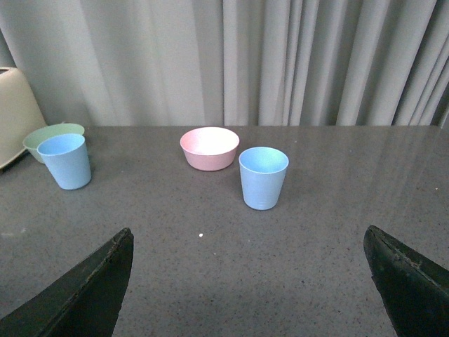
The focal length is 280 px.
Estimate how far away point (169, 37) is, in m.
0.62
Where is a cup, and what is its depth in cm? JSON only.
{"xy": [264, 165], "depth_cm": 48.0}
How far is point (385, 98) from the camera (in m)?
0.69
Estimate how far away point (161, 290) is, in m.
0.34
